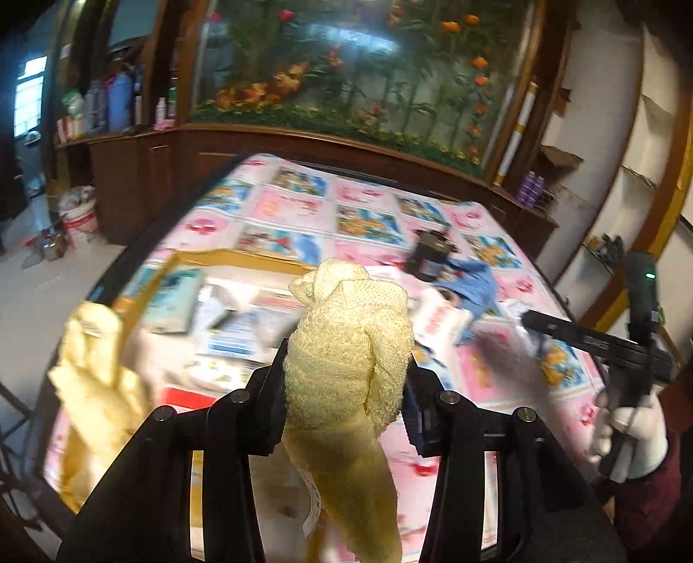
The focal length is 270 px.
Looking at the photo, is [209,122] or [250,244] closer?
[250,244]

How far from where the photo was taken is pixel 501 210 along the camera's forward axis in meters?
1.37

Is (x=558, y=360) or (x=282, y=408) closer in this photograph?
(x=282, y=408)

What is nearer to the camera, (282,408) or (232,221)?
(282,408)

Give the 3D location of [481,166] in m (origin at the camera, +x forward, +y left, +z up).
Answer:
(1.318, -0.819, 0.694)

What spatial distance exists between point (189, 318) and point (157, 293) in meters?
0.05

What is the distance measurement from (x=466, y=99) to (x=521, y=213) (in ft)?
2.42

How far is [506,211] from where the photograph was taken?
1.35 m

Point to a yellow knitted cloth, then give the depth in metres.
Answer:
(346,347), 0.091 metres

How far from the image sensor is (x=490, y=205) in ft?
4.56

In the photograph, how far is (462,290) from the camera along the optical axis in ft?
1.08

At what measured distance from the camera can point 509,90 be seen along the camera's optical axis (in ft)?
3.32

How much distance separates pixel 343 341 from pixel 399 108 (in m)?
1.46

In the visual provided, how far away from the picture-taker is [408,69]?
1.01 m

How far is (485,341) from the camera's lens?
1.061 feet

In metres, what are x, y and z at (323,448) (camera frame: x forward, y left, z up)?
(0.088, 0.008, -0.063)

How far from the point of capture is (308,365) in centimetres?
8.9

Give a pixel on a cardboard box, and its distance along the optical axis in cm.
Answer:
[242,259], 27.9 cm

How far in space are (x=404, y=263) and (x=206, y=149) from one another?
1278 millimetres
